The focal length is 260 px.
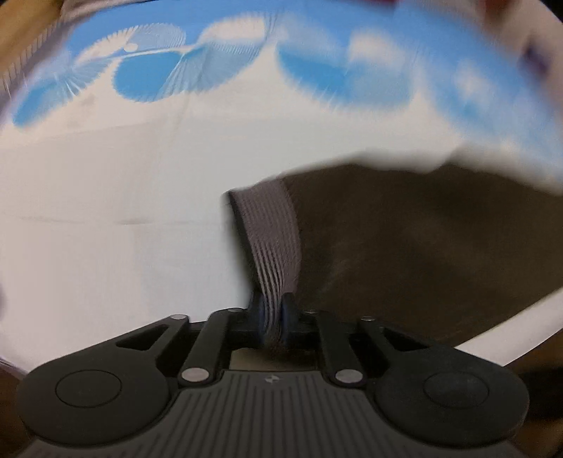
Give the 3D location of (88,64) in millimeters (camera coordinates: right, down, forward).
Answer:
(-391, -359, 352)

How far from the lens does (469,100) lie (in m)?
0.401

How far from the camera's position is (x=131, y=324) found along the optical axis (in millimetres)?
226

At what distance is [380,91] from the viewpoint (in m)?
0.361

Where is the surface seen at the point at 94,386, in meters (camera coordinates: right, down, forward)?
(-0.048, 0.039, 0.048)

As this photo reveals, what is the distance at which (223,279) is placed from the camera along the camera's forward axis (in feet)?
0.812

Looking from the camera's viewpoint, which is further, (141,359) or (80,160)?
(80,160)

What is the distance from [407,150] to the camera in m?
0.321

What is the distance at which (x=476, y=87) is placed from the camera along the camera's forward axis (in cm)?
43.0

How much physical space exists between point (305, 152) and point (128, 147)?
228 mm

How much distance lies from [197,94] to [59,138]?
23.9cm

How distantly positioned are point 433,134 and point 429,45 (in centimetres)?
40.8

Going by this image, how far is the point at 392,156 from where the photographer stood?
314 mm

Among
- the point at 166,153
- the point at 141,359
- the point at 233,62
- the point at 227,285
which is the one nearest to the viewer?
the point at 141,359

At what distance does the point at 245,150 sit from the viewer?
296 millimetres

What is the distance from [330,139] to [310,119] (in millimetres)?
40

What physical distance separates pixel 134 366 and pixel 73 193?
31.4cm

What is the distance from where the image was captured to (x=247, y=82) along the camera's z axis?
0.337 m

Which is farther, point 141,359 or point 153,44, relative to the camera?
point 153,44

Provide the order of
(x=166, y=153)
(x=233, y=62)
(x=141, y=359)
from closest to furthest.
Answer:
(x=141, y=359)
(x=166, y=153)
(x=233, y=62)

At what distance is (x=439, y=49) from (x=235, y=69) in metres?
0.588

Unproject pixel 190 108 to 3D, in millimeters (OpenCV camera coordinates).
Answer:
(-115, -173, 313)

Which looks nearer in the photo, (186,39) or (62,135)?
(62,135)
